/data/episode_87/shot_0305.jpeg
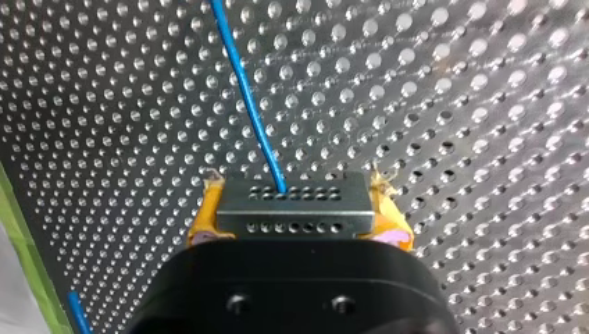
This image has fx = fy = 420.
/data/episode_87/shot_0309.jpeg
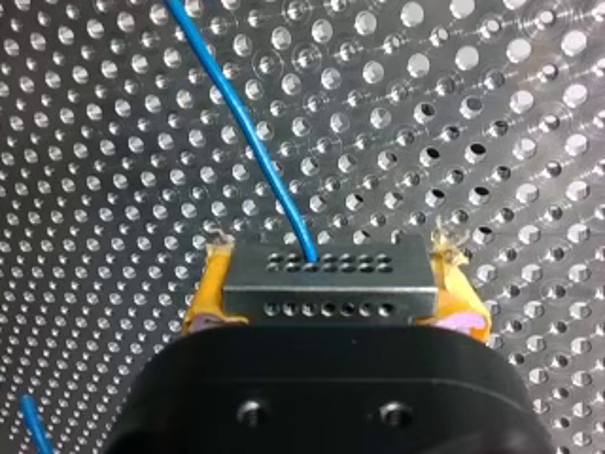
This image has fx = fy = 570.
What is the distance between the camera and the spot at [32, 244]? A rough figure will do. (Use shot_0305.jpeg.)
19 inches
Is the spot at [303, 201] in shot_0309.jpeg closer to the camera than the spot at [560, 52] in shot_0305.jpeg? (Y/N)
N
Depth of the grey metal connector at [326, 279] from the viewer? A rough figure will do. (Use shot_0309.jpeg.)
4 inches
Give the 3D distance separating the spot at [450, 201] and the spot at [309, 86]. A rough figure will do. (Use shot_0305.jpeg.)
5 inches
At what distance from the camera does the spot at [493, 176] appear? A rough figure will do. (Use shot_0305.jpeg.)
10 inches
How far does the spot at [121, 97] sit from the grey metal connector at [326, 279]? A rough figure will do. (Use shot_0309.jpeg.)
9 inches
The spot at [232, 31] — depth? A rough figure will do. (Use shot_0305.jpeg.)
11 inches
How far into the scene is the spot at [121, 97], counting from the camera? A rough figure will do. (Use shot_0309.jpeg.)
12 inches
